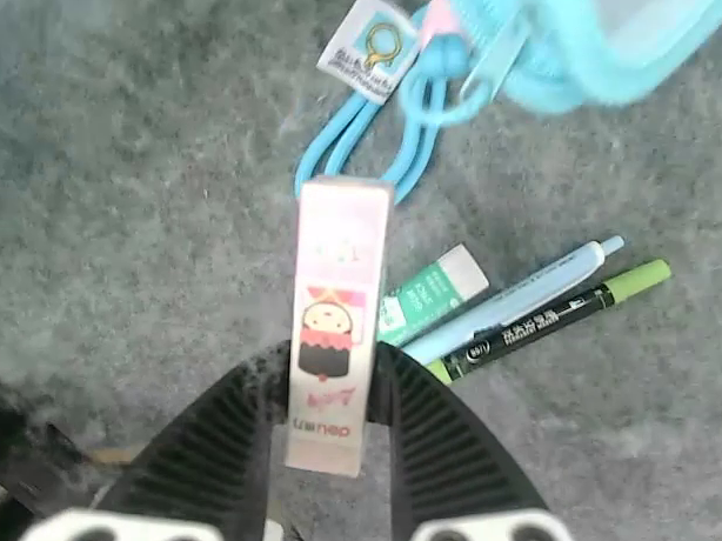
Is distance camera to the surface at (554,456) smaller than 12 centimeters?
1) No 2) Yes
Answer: 1
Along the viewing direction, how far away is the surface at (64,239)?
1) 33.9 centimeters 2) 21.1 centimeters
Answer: 2
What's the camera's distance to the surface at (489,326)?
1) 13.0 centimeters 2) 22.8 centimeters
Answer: 2
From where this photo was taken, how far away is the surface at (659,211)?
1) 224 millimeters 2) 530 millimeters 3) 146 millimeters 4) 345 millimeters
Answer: 1
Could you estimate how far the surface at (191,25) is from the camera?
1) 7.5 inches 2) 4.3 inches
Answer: 1
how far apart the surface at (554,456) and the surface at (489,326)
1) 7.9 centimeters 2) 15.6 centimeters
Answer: 1
